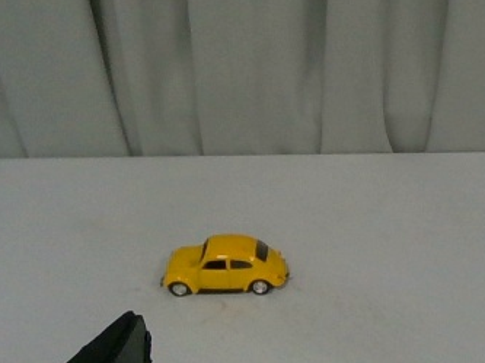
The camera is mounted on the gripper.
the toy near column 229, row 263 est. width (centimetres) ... 4.6
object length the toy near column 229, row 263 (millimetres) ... 98
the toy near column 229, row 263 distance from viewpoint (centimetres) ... 46.6
